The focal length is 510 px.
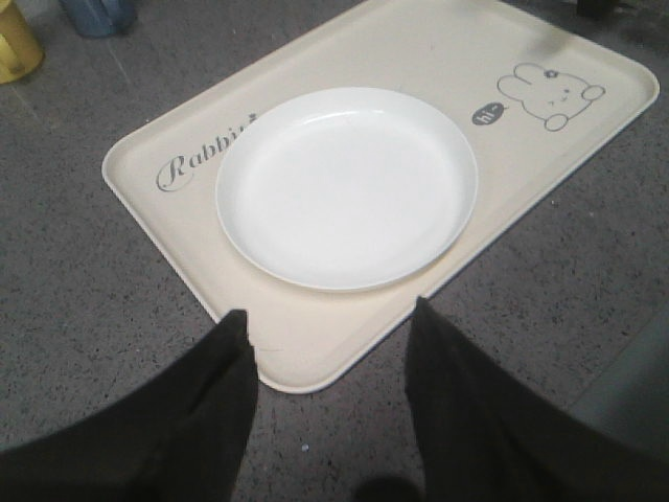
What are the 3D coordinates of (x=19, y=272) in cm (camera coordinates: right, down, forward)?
(-22.3, 3.1, 36.5)

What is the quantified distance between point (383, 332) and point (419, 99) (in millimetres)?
189

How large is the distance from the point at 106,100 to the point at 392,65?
261mm

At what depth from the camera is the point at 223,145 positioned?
41.6 centimetres

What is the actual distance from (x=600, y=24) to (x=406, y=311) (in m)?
0.33

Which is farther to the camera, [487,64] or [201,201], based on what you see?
[487,64]

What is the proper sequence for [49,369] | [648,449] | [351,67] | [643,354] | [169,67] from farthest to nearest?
[169,67], [351,67], [49,369], [643,354], [648,449]

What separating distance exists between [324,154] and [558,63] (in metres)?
0.21

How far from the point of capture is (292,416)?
0.29 metres

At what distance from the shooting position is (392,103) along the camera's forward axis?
40.6cm

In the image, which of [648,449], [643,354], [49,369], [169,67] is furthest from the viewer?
[169,67]

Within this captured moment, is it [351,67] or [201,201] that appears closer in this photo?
[201,201]

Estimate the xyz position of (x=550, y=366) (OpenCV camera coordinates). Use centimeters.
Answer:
(11.9, 7.7, 28.7)

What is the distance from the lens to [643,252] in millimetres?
322

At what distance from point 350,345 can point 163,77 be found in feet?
1.06

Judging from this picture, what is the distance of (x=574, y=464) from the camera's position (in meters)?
0.06

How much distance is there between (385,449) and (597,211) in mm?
208

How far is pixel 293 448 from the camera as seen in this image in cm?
27.6

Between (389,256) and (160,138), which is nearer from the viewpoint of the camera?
(389,256)

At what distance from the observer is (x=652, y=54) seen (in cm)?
42.4

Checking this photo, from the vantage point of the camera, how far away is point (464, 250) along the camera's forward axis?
335mm

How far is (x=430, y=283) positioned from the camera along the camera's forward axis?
1.062 ft

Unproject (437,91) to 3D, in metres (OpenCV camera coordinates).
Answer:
(0.085, -0.113, 0.427)
